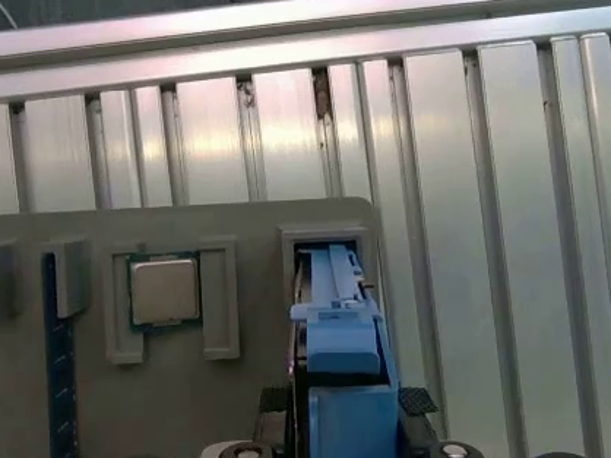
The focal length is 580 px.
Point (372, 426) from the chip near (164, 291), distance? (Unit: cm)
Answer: 17.0 cm
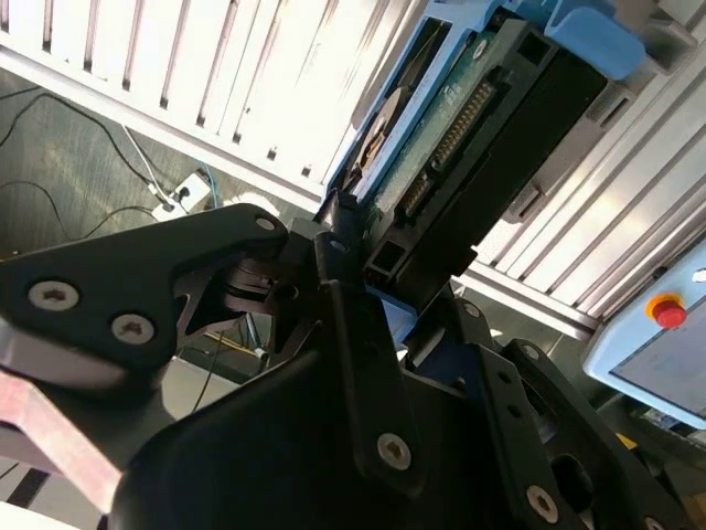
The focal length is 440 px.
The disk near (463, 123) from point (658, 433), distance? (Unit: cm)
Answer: 206.4 cm
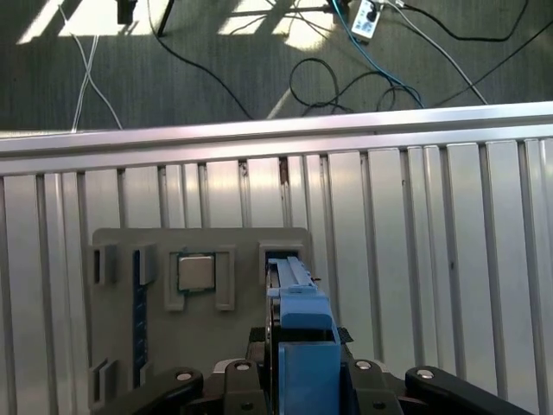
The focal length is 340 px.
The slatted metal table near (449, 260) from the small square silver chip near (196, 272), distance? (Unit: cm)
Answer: 24.9 cm
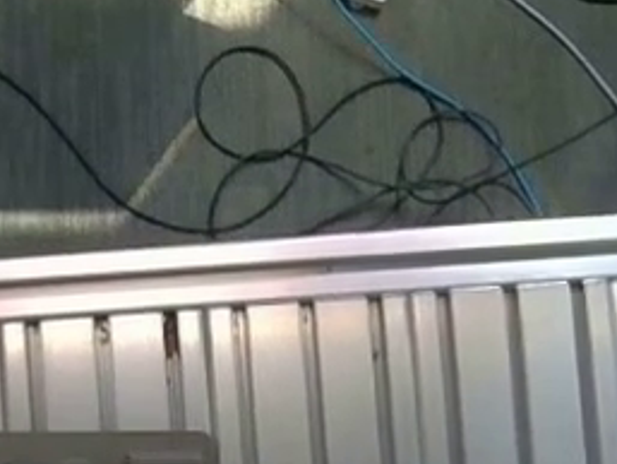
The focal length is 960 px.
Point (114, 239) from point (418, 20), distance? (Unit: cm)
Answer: 56.5 cm
